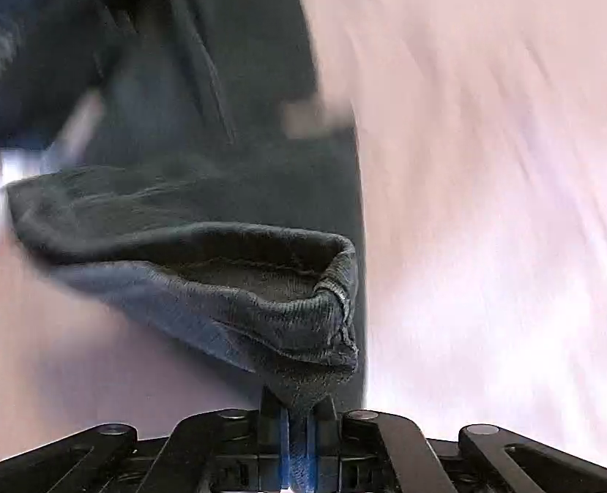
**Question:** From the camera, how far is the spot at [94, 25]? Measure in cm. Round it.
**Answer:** The depth is 43 cm.

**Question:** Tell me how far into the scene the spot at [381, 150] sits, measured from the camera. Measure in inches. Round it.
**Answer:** 18 in from the camera.

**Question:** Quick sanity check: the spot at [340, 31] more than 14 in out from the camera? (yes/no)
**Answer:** Yes.

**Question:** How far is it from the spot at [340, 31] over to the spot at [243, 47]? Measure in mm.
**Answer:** 119 mm or so.

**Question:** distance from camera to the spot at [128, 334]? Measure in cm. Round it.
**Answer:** About 36 cm.

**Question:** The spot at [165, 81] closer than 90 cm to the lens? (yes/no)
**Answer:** Yes.

